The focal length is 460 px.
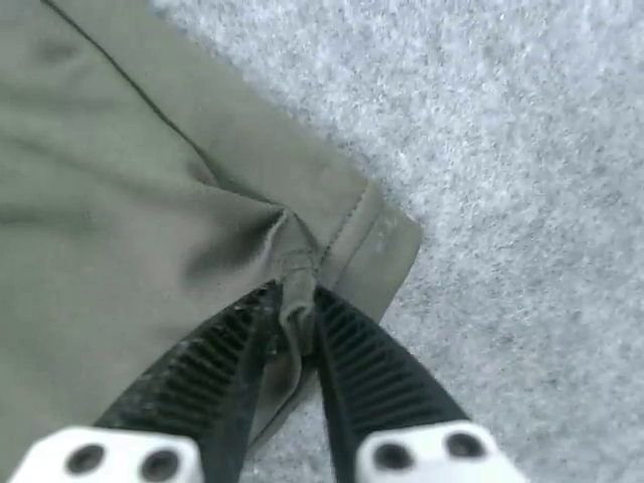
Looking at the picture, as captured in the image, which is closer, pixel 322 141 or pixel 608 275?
pixel 322 141

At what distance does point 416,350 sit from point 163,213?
0.095 m

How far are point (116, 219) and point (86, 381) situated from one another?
54mm

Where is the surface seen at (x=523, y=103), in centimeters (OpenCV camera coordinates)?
(6.3, -4.0, 14.0)

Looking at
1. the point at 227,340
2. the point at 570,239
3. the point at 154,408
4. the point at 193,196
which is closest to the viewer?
the point at 154,408

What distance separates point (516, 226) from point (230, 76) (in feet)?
0.331

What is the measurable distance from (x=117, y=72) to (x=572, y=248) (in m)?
0.150

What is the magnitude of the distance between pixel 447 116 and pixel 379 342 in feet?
0.243

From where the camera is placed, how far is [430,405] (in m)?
0.087

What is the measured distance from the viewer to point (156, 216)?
0.131 meters

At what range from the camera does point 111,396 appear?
0.481 ft

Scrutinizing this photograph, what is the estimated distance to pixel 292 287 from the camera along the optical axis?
0.425 feet

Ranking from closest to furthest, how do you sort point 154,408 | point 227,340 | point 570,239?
point 154,408 → point 227,340 → point 570,239

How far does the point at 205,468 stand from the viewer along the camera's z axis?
75mm

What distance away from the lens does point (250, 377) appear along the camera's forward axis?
10.4cm

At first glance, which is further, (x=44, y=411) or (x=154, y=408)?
(x=44, y=411)

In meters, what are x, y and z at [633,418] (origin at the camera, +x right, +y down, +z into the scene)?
(0.120, 0.069, 0.173)

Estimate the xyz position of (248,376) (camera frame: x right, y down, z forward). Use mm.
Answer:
(-15, 32, 102)

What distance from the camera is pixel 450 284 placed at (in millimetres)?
154

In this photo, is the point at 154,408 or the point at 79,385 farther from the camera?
the point at 79,385

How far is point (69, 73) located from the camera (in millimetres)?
122

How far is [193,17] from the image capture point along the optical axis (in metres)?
0.128

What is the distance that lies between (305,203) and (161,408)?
6.8 centimetres
